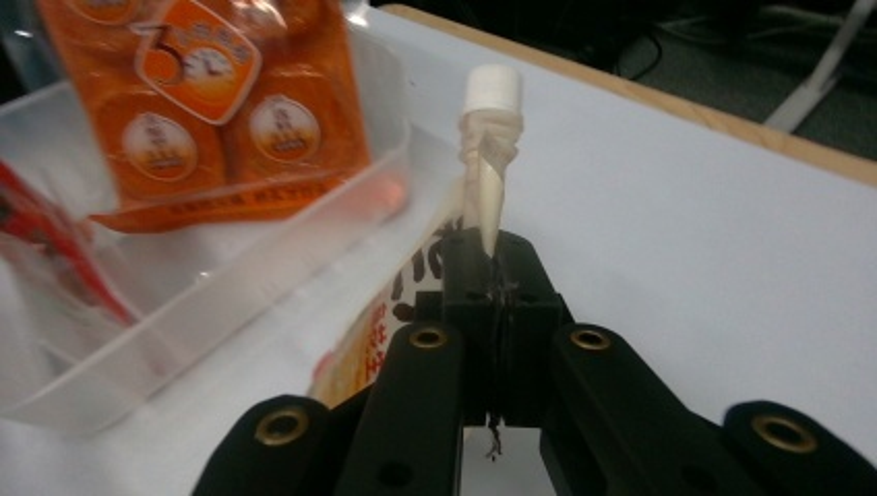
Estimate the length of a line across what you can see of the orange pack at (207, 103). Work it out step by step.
Physical span ≈ 14.1 cm
Edge pixels: (90, 116), (355, 87)
Span in the image = √((355 − 90)² + (116 − 87)²) = 267 px
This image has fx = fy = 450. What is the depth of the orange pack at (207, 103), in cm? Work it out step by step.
Distance from the camera = focal length × physical span ÷ span in the image = 450 × 14.1 ÷ 267 = 23.8 cm
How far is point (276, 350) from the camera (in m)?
0.23
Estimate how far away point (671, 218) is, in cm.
25.9
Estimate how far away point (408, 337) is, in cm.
7.4
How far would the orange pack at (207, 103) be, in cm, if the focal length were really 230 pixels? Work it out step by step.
Distance from the camera = focal length × physical span ÷ span in the image = 230 × 14.1 ÷ 267 = 12.1 cm
